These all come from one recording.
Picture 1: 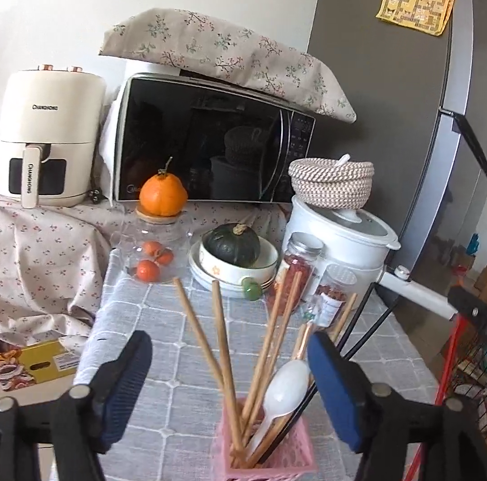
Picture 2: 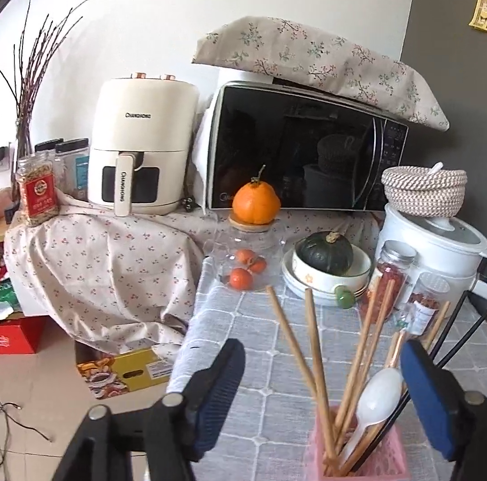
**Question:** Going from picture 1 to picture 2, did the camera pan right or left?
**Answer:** left

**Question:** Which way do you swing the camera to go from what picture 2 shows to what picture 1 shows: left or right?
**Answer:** right

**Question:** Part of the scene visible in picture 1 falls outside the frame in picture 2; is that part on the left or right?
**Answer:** right

